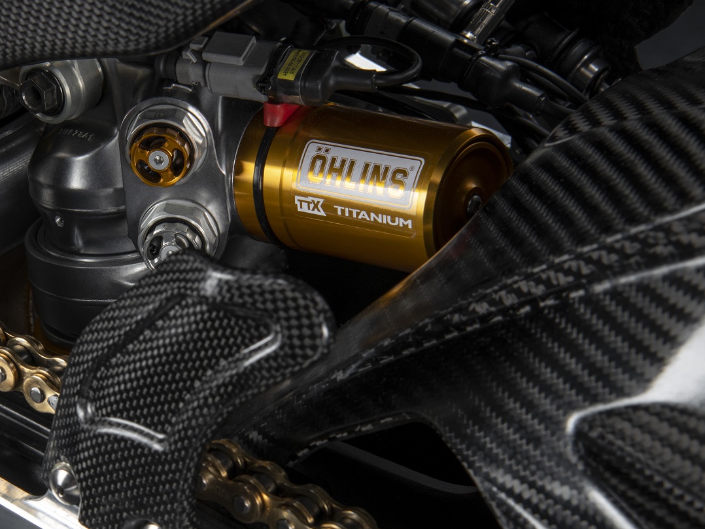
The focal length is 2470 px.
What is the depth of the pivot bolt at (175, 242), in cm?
83.0
